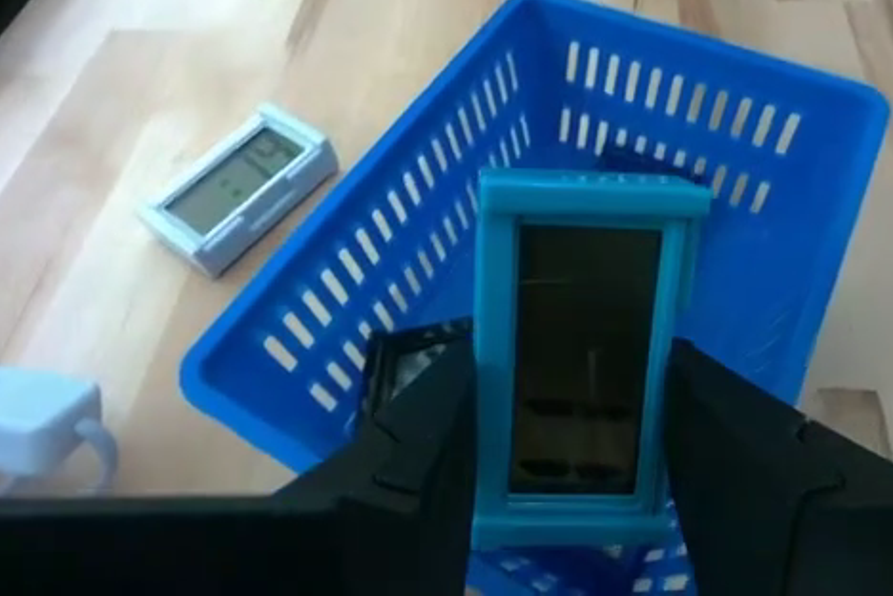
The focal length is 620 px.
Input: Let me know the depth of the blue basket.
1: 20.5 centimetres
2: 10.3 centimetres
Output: 1
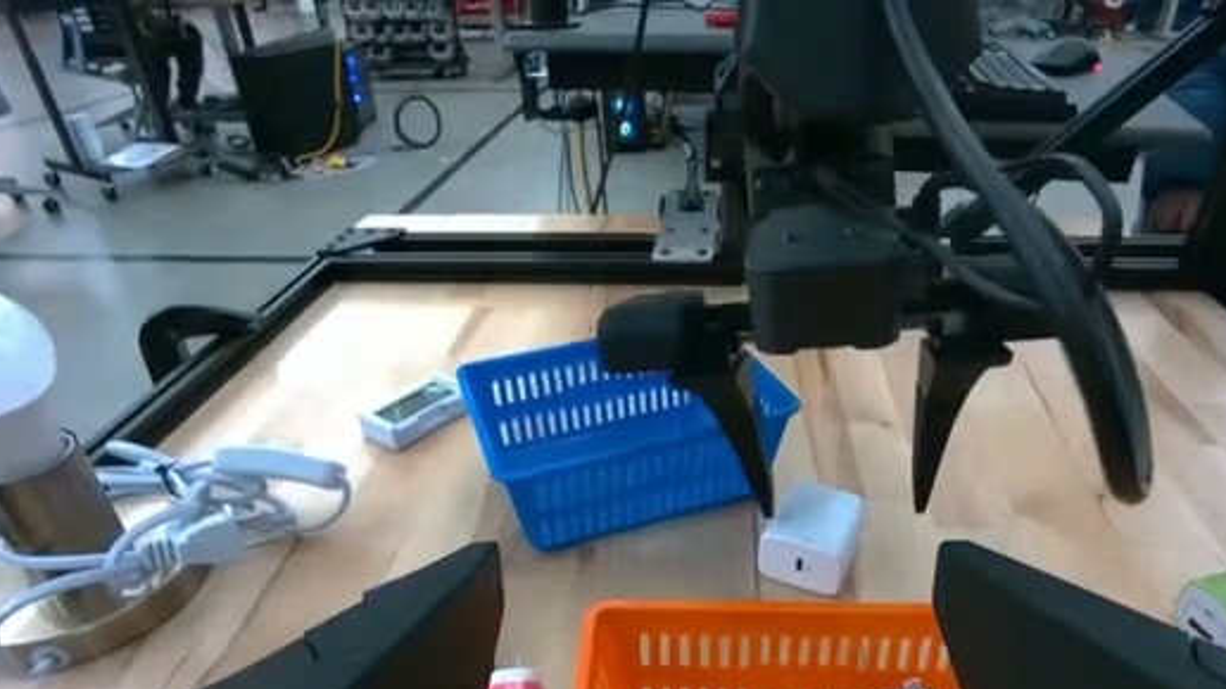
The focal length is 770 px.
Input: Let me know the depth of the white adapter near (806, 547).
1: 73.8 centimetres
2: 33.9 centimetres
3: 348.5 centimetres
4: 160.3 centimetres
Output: 2
